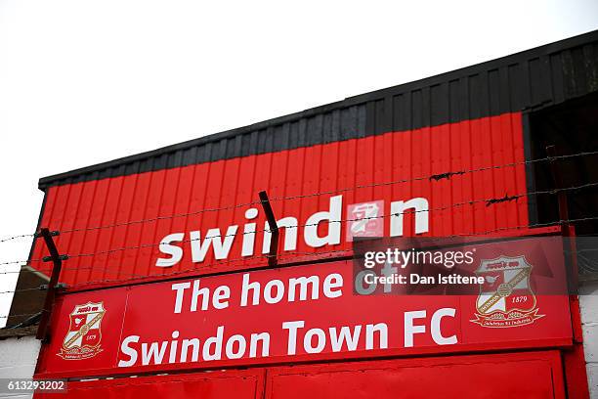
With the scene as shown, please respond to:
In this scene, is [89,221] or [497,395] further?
[89,221]

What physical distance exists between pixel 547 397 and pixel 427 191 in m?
7.40

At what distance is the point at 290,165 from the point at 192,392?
7932mm

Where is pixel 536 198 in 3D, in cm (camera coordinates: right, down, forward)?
(387, -2, 1109)

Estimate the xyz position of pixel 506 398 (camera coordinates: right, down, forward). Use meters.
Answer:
(1.56, 1.50, 5.14)

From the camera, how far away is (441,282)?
5840 mm

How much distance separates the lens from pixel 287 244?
43.4 ft

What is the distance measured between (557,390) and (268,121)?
10.6m

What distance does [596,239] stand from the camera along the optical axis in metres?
7.16

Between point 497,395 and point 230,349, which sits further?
point 230,349

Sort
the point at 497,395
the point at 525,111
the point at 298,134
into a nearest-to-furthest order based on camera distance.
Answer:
the point at 497,395 → the point at 525,111 → the point at 298,134

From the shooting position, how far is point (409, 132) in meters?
12.9

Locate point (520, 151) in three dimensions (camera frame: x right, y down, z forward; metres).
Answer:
(3.76, -0.82, 11.59)

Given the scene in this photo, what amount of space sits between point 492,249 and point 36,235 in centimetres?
481

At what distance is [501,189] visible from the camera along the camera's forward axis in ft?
37.6

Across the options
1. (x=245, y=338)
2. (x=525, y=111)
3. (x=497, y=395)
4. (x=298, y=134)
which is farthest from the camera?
(x=298, y=134)

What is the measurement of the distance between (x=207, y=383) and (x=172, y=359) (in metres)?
0.55

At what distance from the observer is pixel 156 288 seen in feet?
23.9

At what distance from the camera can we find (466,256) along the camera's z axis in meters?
5.82

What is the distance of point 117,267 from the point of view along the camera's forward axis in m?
14.6

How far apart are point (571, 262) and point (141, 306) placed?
170 inches

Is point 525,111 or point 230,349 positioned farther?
point 525,111

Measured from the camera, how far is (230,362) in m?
6.45
